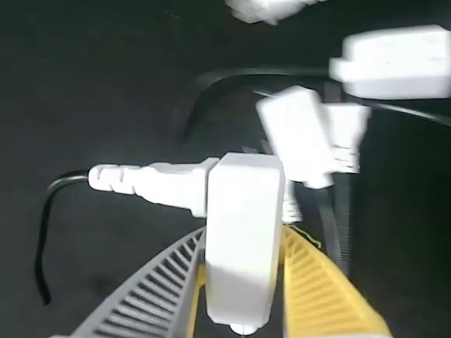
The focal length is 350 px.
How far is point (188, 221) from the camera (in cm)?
25.6
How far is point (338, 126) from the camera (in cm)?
20.5
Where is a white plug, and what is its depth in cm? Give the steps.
Location: (393, 64)
Endpoints: (391, 30), (393, 99)
Span in pixels = √((393 - 391)² + (99 - 30)²) = 69 px
Actual span ≈ 3.6 cm
Depth = focal length · actual span / span in pixels = 350 · 3.6 / 69 = 18.3 cm
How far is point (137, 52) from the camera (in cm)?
26.7
